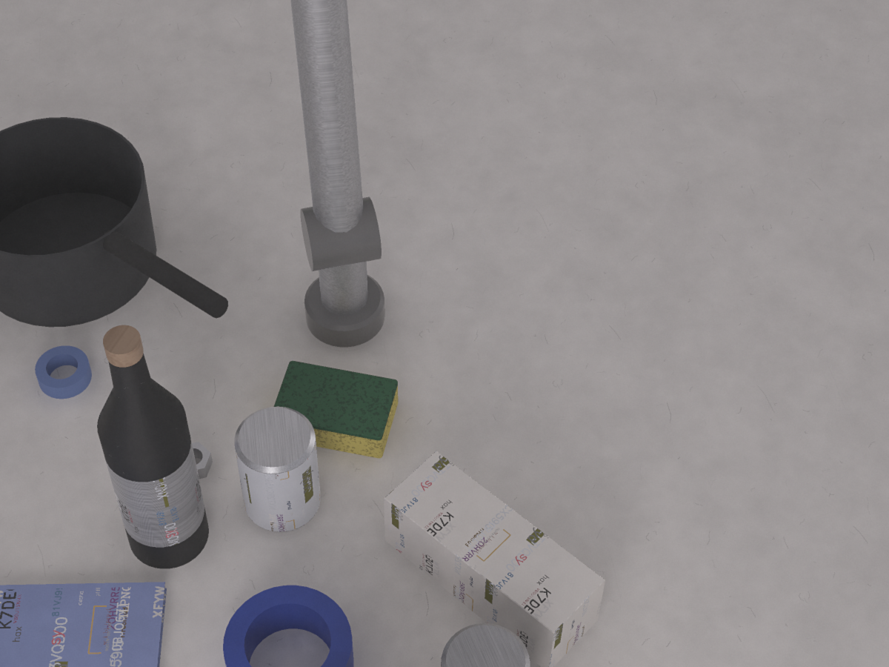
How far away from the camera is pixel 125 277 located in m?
1.62

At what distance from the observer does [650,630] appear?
141.9 cm

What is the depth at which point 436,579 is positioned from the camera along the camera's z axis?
1.44 meters

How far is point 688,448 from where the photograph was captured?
1544mm

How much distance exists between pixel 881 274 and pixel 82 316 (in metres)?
0.86

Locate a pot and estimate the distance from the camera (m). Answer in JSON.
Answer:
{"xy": [72, 209], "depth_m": 1.727}

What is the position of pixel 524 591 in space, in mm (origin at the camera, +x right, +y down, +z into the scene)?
(70, 226, 1356)

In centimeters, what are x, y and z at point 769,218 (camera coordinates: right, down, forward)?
(36.6, -12.9, 173.9)

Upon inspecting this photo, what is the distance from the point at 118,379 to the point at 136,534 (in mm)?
213

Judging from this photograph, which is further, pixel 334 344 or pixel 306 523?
pixel 334 344

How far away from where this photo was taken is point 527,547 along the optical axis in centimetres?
138.3

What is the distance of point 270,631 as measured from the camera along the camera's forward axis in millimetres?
1406

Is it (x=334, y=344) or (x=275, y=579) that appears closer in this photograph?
(x=275, y=579)

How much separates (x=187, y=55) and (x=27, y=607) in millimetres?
765

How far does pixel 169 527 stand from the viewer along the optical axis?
1397 millimetres

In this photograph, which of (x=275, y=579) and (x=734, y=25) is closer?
(x=275, y=579)

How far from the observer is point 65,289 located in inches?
62.29

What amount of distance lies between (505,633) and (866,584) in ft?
1.25
